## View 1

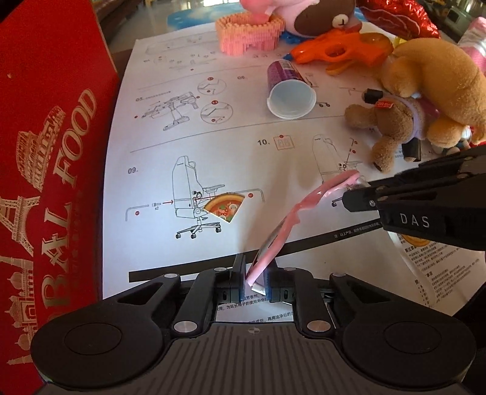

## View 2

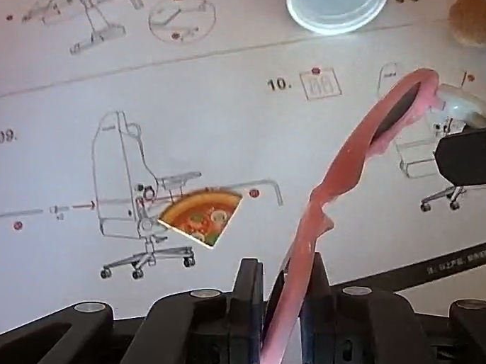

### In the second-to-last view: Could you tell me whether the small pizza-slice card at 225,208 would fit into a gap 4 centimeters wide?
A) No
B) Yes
B)

